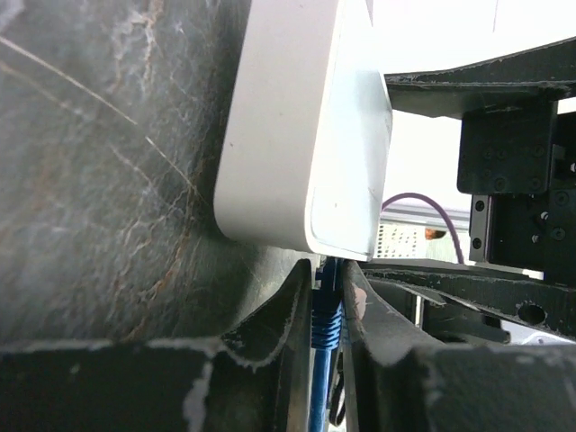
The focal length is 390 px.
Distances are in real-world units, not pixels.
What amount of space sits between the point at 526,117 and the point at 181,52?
158mm

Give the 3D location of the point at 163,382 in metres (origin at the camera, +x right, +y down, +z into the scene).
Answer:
(-0.010, 0.014, 0.034)

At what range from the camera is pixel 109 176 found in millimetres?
66

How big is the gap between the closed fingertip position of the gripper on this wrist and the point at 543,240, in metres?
0.108

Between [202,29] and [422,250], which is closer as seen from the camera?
[202,29]

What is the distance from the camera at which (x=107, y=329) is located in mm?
70

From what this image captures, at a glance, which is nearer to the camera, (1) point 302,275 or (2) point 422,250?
(1) point 302,275

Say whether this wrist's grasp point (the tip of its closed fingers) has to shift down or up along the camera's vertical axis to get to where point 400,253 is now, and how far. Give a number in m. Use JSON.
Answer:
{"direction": "down", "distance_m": 0.057}

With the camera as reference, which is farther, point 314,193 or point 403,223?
point 403,223

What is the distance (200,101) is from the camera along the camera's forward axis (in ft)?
0.298

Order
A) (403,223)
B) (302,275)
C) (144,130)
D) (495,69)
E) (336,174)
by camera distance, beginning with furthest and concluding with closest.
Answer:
(403,223) → (495,69) → (302,275) → (336,174) → (144,130)

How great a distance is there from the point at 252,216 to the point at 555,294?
0.390ft

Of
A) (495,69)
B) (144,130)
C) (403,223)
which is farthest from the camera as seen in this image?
(403,223)

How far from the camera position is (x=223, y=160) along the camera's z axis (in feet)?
0.276

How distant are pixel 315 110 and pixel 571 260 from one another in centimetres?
13.5

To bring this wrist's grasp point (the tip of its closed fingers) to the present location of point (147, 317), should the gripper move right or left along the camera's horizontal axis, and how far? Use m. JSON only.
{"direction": "left", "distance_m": 0.043}

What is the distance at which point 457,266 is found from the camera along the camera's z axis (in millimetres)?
155

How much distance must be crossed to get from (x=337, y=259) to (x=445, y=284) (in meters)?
0.047

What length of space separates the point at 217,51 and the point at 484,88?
109mm

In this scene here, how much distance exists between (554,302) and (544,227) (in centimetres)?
5.3

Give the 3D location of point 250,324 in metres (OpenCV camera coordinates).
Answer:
(-0.008, 0.024, 0.087)

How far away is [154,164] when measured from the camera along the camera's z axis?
7.7 cm

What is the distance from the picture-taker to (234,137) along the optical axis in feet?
0.276

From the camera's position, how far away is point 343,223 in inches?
4.25

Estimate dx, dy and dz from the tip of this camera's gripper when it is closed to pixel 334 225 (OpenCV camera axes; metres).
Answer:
(-0.003, -0.017, -0.049)

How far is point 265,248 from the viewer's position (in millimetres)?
149

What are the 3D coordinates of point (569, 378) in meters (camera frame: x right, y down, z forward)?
(0.023, 0.014, 0.030)
